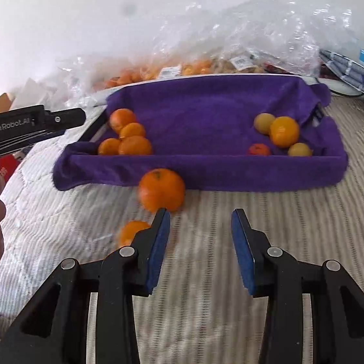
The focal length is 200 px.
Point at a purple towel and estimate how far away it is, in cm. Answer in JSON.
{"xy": [206, 108], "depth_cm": 30.4}
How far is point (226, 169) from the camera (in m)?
0.177
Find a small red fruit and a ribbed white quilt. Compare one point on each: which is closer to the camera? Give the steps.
Small red fruit: pixel (258, 149), depth ≈ 19.7 cm
Ribbed white quilt: pixel (293, 234), depth ≈ 14.8 cm
Comparison: 14.8 < 19.7
Answer: ribbed white quilt
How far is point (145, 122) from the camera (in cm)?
30.5
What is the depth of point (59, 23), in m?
0.387
